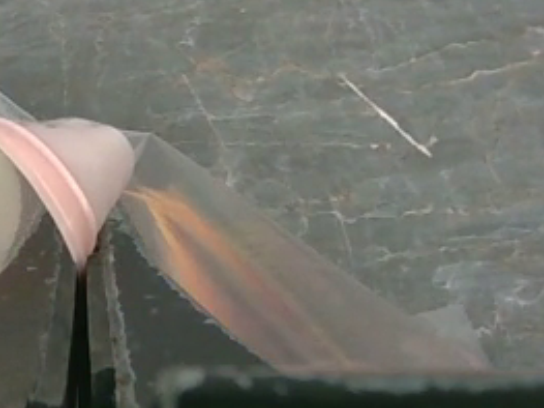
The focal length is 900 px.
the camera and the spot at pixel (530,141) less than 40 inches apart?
Yes.

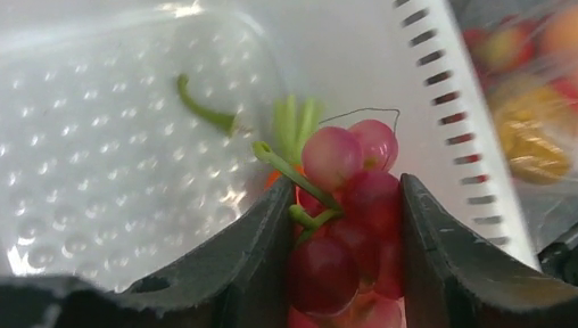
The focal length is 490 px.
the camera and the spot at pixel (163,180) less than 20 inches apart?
Yes.

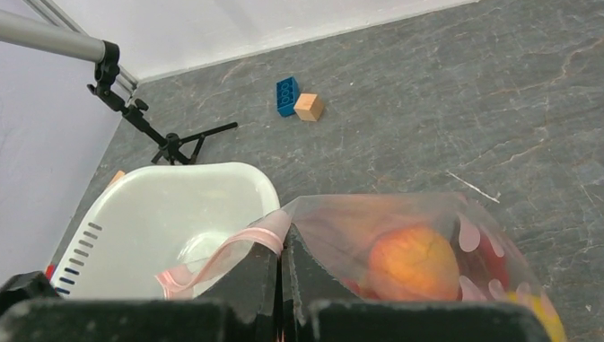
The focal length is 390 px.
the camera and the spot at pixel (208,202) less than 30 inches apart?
Yes.

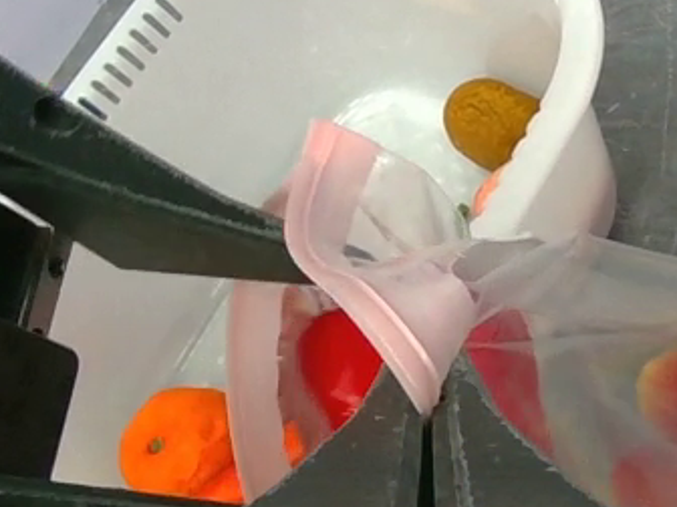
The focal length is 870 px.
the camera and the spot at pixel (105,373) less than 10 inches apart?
No.

